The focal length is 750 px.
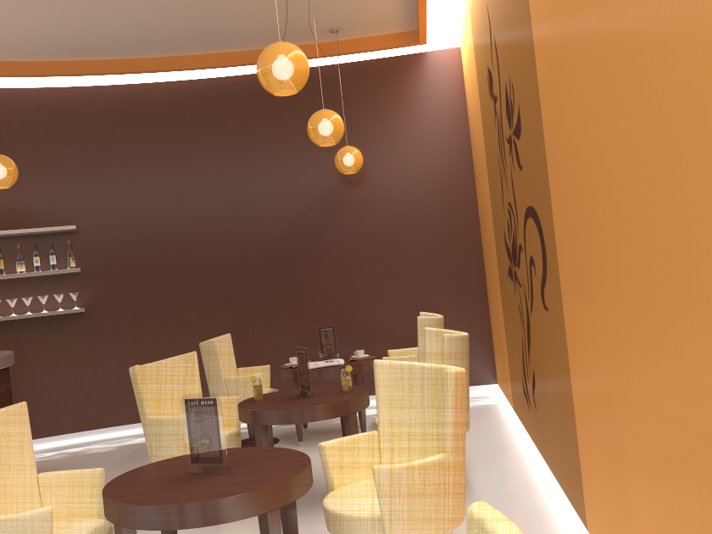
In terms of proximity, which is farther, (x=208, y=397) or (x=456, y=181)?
(x=456, y=181)

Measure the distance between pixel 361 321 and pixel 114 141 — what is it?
132 inches

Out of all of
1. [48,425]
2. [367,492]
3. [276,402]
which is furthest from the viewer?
[48,425]

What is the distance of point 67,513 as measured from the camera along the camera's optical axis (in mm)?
3456

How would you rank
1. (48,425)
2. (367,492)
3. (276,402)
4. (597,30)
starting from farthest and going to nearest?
(48,425) > (276,402) > (367,492) > (597,30)

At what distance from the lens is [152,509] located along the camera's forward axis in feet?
9.00

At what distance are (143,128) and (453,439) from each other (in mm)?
6211

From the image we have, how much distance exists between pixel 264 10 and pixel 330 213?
230cm

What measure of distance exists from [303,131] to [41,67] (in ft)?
9.20

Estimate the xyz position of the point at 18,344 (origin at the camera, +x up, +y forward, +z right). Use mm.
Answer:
(-808, 7720, -3520)

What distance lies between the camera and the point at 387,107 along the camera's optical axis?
27.3ft

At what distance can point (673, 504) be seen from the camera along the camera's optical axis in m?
2.18

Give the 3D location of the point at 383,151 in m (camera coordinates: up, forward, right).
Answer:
(1.28, 8.34, 0.30)

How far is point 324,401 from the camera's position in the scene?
4.70 meters

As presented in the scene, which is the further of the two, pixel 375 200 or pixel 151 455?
pixel 375 200

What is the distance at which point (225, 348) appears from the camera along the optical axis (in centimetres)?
716

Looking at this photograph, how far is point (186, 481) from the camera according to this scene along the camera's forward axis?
304cm

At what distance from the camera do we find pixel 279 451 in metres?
3.43

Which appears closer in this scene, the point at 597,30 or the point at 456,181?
the point at 597,30

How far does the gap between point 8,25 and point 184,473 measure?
5.17m

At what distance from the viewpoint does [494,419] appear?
690 cm

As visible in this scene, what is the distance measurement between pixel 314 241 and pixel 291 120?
1.36 m

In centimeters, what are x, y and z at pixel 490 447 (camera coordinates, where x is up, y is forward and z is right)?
(-140, 585, 104)
